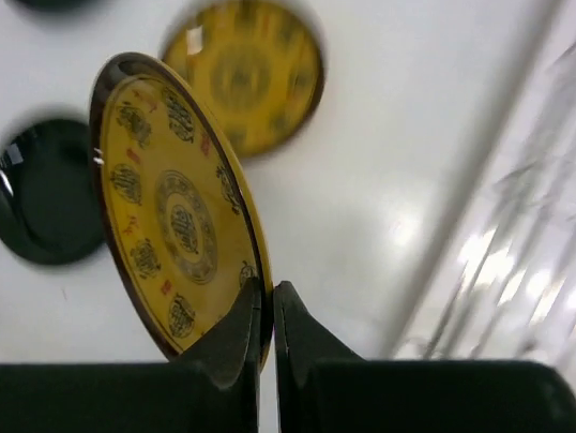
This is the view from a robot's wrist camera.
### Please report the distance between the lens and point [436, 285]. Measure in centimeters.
Maybe 32.8 cm.

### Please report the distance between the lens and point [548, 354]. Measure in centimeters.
Maybe 31.0 cm.

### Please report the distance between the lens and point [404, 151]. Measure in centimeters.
Maybe 33.9 cm.

